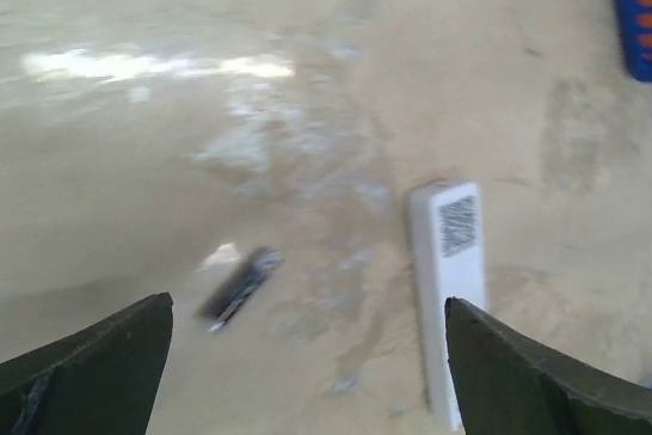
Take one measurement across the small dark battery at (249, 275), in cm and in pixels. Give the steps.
True span ≈ 3.9 cm
Edges: (210, 320), (272, 251)
Span in pixels = √((272 - 210)² + (320 - 251)²) = 93 px
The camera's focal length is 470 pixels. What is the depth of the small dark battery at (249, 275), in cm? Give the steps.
Depth = focal length × true span / span in pixels = 470 × 3.9 / 93 = 19.7 cm
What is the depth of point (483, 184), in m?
0.28
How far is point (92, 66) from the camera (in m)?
0.16
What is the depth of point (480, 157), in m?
0.28
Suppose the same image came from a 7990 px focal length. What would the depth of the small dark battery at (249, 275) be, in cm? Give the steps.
Depth = focal length × true span / span in pixels = 7990 × 3.9 / 93 = 335.1 cm
